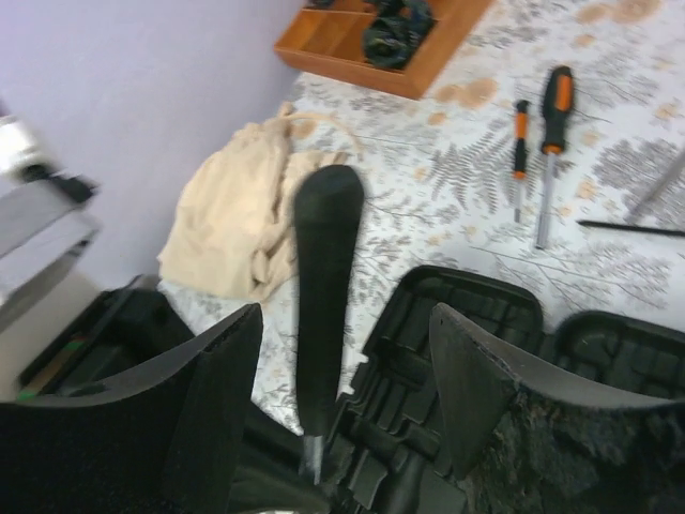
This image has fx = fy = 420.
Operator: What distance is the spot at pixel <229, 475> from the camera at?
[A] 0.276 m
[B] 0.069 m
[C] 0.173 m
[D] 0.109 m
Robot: [D]
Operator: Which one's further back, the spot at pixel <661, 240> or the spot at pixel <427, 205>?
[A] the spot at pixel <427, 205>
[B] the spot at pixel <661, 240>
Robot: [A]
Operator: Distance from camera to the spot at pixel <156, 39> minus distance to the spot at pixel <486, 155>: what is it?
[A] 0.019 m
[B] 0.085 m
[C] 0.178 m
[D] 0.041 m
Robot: [C]
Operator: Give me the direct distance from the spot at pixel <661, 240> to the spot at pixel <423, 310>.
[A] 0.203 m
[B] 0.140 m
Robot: [A]
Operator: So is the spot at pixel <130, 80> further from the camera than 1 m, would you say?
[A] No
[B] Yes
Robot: [A]
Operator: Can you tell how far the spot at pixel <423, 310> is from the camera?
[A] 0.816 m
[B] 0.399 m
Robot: [B]
